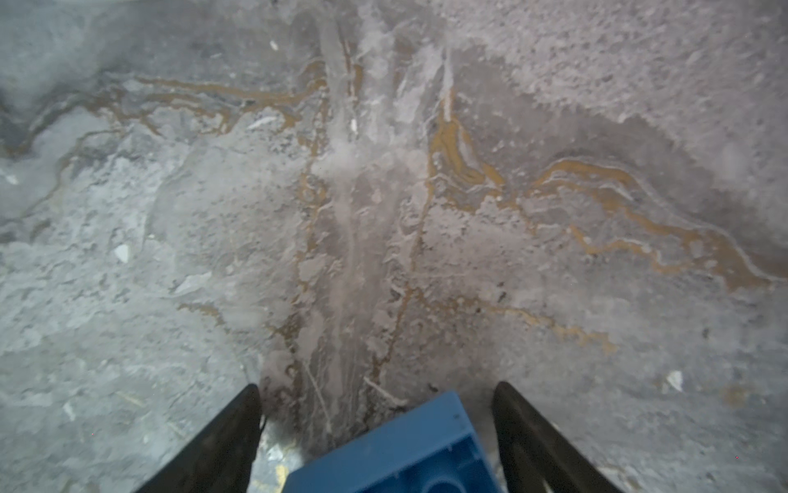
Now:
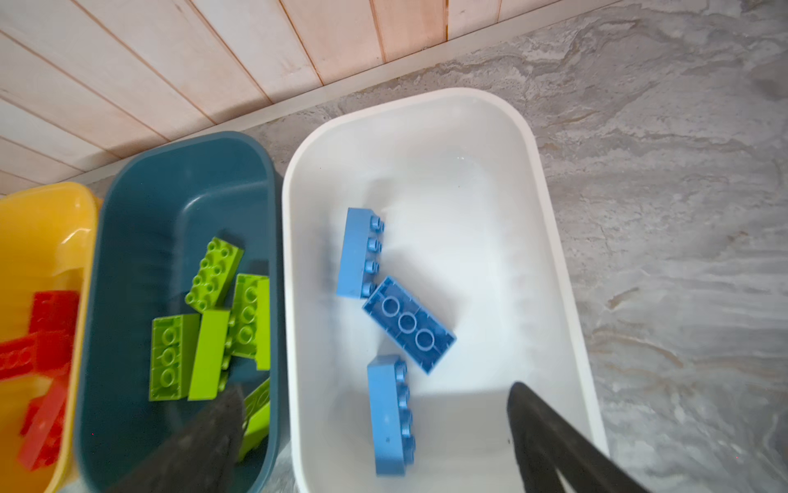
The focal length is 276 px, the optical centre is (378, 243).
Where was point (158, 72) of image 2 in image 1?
out of view
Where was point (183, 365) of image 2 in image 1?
out of view
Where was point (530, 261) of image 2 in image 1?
out of view
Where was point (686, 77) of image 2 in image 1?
out of view
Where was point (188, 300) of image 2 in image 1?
out of view
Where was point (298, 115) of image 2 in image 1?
out of view
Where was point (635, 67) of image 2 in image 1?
out of view
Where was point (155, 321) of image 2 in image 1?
out of view
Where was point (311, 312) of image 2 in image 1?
out of view
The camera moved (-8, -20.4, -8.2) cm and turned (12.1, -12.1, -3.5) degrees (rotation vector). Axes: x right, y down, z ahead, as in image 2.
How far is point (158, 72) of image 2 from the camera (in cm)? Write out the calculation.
Same point in image 1: out of view, so can't triangulate
Estimated depth ≈ 27.3 cm
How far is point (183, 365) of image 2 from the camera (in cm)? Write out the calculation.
Same point in image 1: out of view, so can't triangulate
Estimated depth ≈ 23.4 cm
